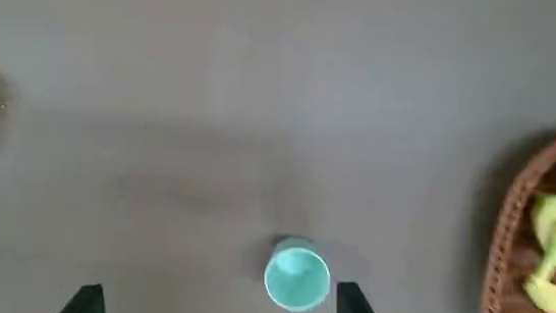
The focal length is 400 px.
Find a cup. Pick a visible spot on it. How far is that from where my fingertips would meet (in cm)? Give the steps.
Where the fingertips would meet: pixel (224, 285), depth ≈ 15.6 cm
Cup: pixel (297, 276), depth ≈ 53.7 cm
Ahead = object depth - fingertip depth = 53.7 - 15.6 = 38.1 cm
Right of the fingertips ≈ 8.0 cm
Down from the fingertips ≈ 12.2 cm
Straight-line distance = √(ahead² + right² + down²) = √(38.1² + 8.0² + 12.2²) = 40.8 cm
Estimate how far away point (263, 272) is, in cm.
55.9
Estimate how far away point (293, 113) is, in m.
0.54
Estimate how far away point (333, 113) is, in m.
0.53
